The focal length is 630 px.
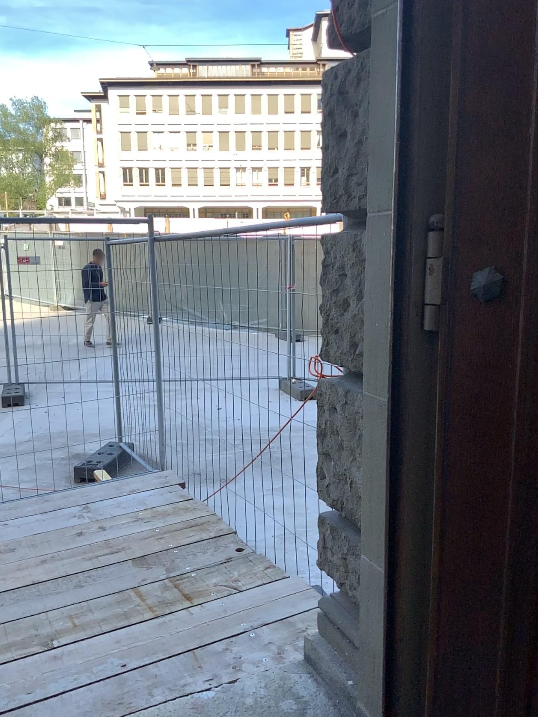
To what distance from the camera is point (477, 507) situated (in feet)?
4.06

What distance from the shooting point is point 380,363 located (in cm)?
167

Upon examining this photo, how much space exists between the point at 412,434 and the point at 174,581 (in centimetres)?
203

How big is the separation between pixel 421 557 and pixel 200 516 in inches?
95.9

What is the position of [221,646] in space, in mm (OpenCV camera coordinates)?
(-189, 1146, 2506)

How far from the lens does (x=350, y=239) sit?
6.31ft

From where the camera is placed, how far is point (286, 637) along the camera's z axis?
2558 mm

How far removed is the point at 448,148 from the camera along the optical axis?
1.19 metres

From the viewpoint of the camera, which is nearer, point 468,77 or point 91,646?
point 468,77

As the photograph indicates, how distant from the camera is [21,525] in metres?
3.59

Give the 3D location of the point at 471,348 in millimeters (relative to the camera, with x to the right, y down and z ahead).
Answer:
(390, -19, 1203)

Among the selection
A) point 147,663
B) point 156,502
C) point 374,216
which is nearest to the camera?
point 374,216

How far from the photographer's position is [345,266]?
1.99m

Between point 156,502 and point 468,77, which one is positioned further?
point 156,502

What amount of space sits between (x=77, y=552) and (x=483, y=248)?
2.81 metres

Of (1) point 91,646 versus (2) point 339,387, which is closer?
(2) point 339,387

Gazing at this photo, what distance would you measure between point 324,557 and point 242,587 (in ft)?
2.83

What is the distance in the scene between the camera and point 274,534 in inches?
163

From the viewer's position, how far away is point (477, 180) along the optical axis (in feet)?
3.78

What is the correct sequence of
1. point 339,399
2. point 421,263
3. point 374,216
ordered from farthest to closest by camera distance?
point 339,399 → point 374,216 → point 421,263

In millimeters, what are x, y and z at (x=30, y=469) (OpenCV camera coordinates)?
(-1679, 781, 4414)

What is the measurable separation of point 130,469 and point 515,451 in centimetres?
380

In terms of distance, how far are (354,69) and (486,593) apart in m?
1.43
